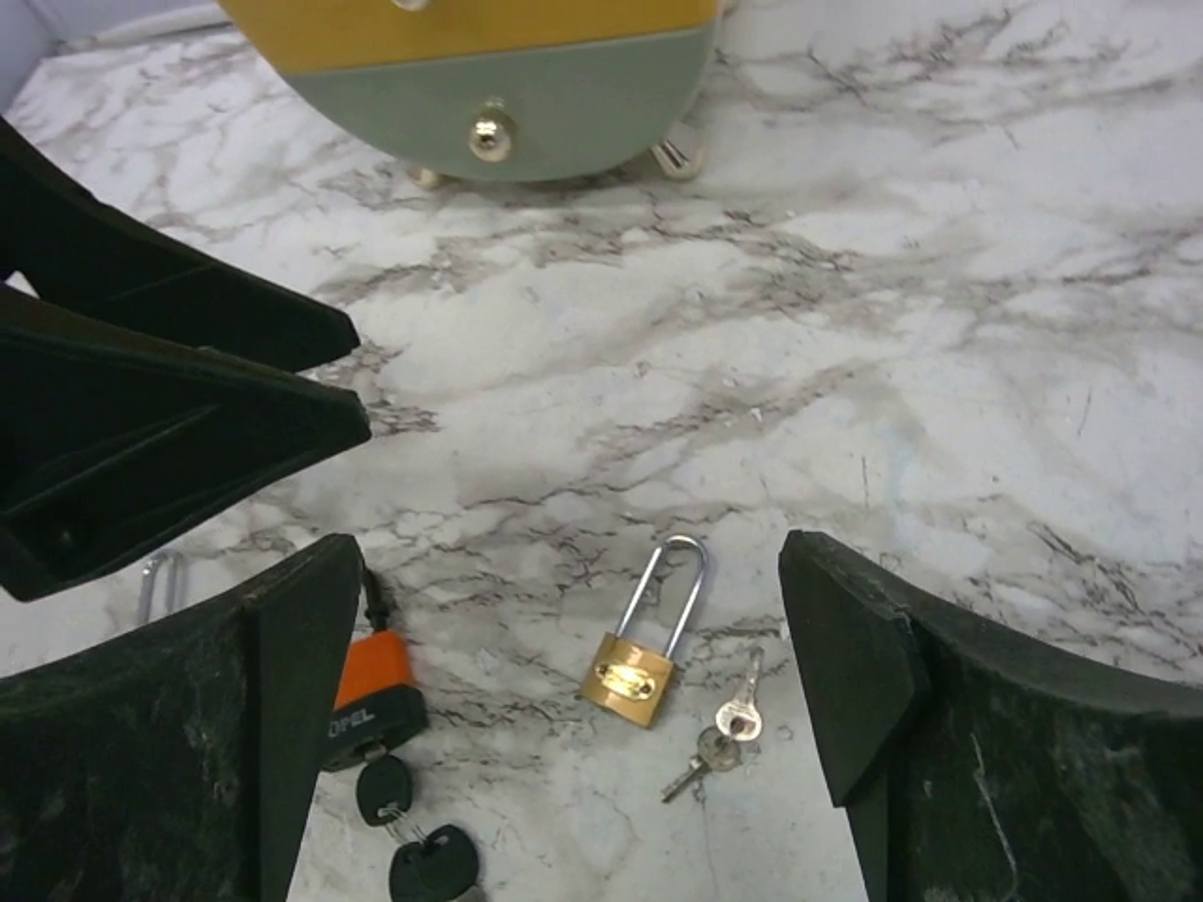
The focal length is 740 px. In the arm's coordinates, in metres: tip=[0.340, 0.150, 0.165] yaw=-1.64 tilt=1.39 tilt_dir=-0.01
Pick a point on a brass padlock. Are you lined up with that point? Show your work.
Brass padlock: pixel (640, 658)
Spot straight below the gripper: (703, 685)
Offset right in the image ≈ -0.022 m
Offset up in the image ≈ 0.010 m
Image right, in the arm's axes = (cos(yaw), sin(yaw)) = (cos(-1.64), sin(-1.64)) = (-0.069, -0.998)
Image up, in the arm's axes = (-sin(yaw), cos(yaw)) = (0.998, -0.069)
Move = offset right · image right + offset up · image up = -0.022 · (-0.069, -0.998) + 0.010 · (0.998, -0.069) = (0.011, 0.021) m
New position = tip + move = (0.340, 0.150) + (0.011, 0.021) = (0.351, 0.171) m
Length of the move = √(0.011² + 0.021²) = 0.024 m
Lined up (within 0.02 m)? 0.024 ≥ 0.02, so no
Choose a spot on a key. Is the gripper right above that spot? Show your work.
Key: pixel (384, 788)
Spot straight below the gripper: (703, 685)
Offset right in the image ≈ -0.122 m
Offset up in the image ≈ -0.032 m
Image right, in the arm's axes = (cos(yaw), sin(yaw)) = (cos(-1.64), sin(-1.64)) = (-0.069, -0.998)
Image up, in the arm's axes = (-sin(yaw), cos(yaw)) = (0.998, -0.069)
Move = offset right · image right + offset up · image up = -0.122 · (-0.069, -0.998) + (-0.032) · (0.998, -0.069) = (-0.024, 0.124) m
New position = tip + move = (0.340, 0.150) + (-0.024, 0.124) = (0.316, 0.274) m
Length of the move = √((-0.024)² + 0.124²) = 0.126 m
Lined up (within 0.02 m)? 0.126 ≥ 0.02, so no
